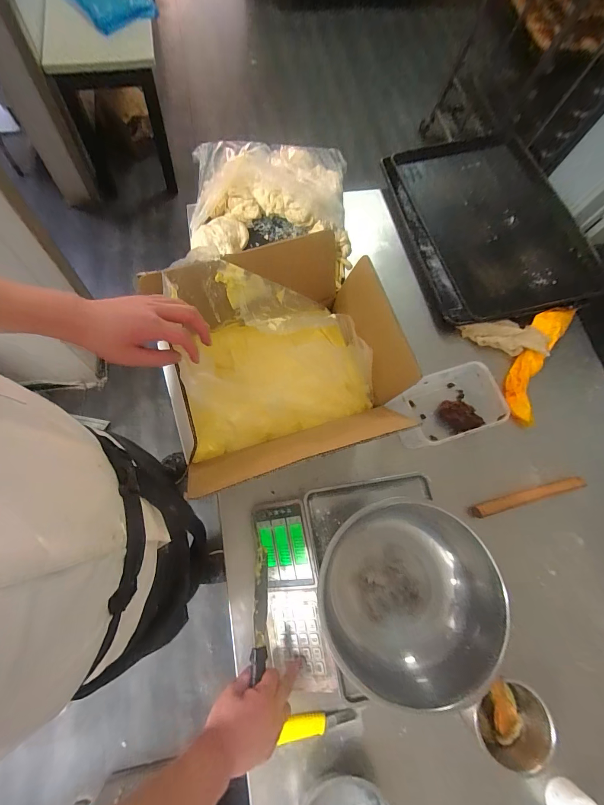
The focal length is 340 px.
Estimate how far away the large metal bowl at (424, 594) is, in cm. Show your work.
Edge pixels: (415, 501), (416, 711)
True size ≈ 33.3 cm
Size in the image = √((416 - 415)² + (711 - 501)²) = 210 px
Depth = focal length × true size / size in the image = 340 × 33.3 / 210 = 53.9 cm
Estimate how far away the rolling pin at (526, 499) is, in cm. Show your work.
Edge pixels: (469, 514), (583, 479)
True size ≈ 25.8 cm
Size in the image = √((583 - 469)² + (514 - 479)²) = 119 px
Depth = focal length × true size / size in the image = 340 × 25.8 / 119 = 73.7 cm
